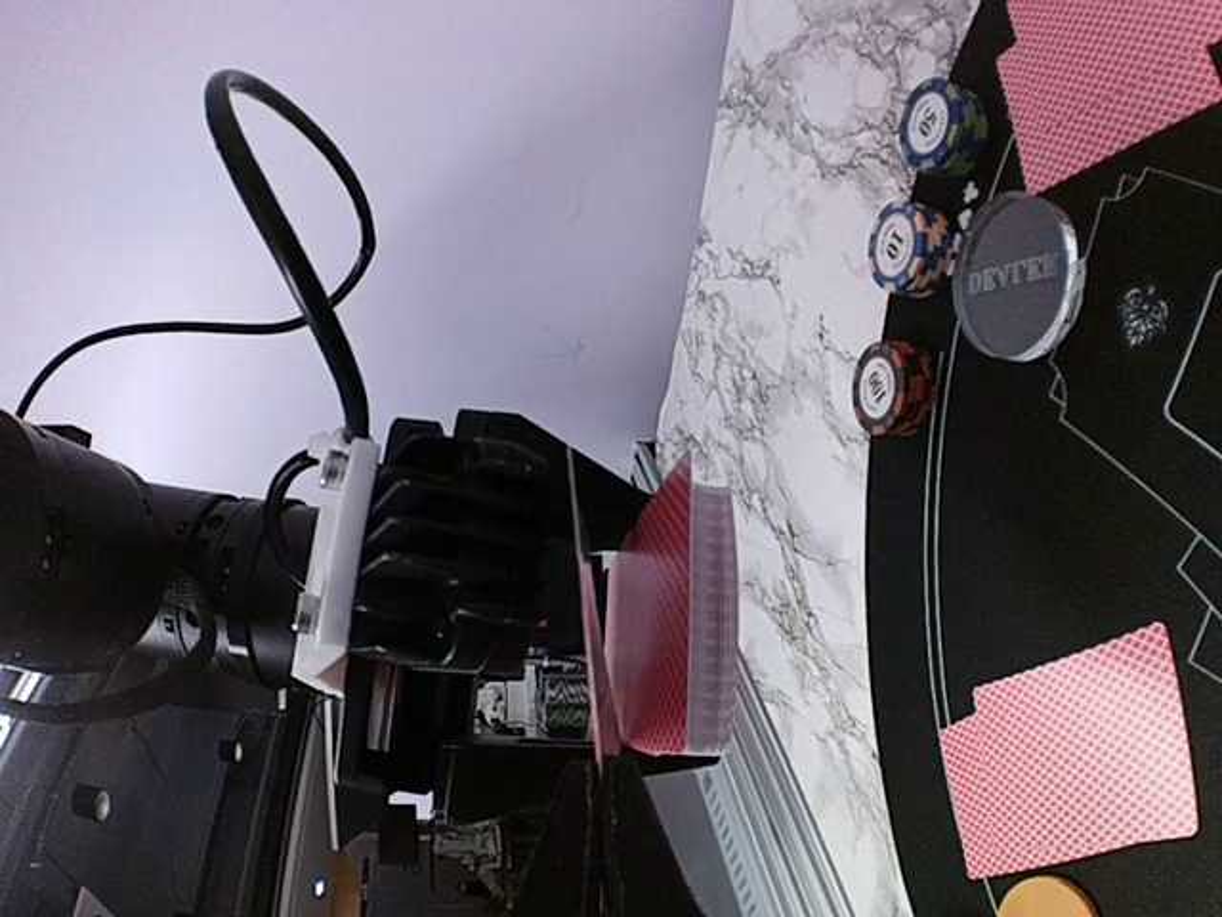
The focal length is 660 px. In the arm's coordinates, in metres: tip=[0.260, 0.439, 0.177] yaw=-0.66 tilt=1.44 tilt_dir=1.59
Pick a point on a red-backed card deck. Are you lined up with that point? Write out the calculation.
Red-backed card deck: at (1072, 759)
Where the gripper would land, going straight down: (1171, 687)
Offset right in the picture ≈ -0.042 m
Offset up in the picture ≈ -0.016 m
Picture right, in the arm's axes = (cos(yaw), sin(yaw)) = (cos(-0.66), sin(-0.66)) = (0.790, -0.613)
Picture up, in the arm's axes = (-sin(yaw), cos(yaw)) = (0.613, 0.790)
Move = offset right × picture right + offset up × picture up = -0.042 × (0.790, -0.613) + (-0.016) × (0.613, 0.790) = (-0.043, 0.013) m
Goal = tip + move = (0.260, 0.439) + (-0.043, 0.013) = (0.217, 0.452) m
Distance to move = √((-0.043)² + 0.013²) = 0.045 m
Lined up (within 0.02 m)? 0.045 ≥ 0.02, so no
